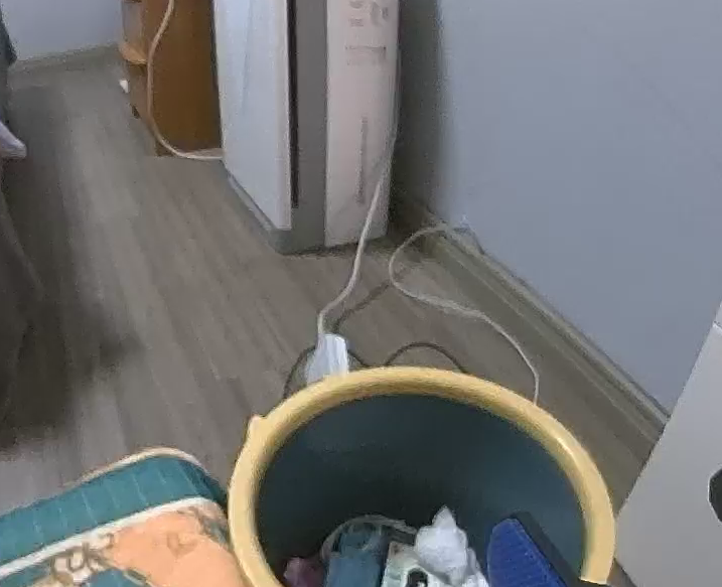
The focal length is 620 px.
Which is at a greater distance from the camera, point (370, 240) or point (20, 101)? point (20, 101)
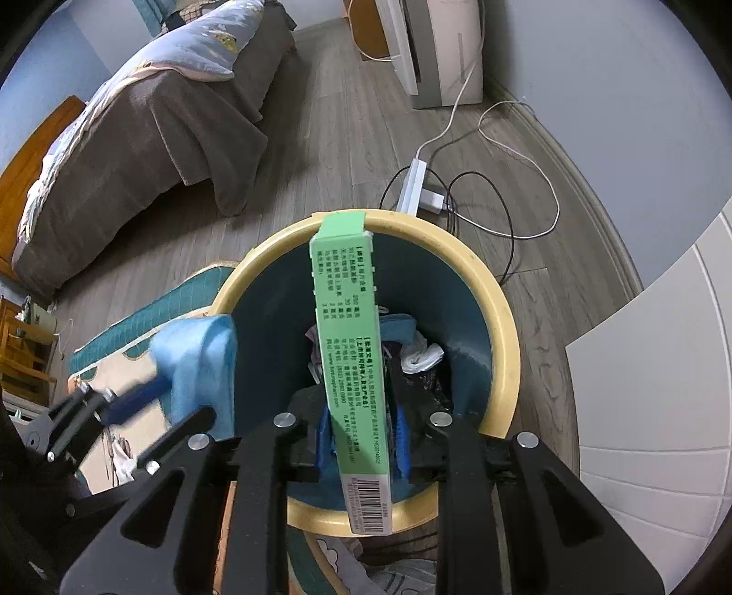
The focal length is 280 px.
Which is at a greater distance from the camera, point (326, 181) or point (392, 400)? point (326, 181)
